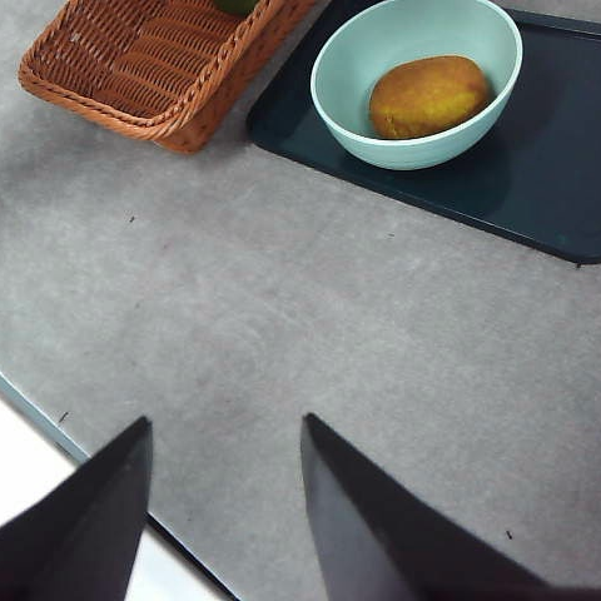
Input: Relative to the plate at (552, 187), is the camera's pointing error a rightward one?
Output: No
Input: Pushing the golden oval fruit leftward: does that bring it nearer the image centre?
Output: Yes
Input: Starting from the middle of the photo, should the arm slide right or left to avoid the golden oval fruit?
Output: Left
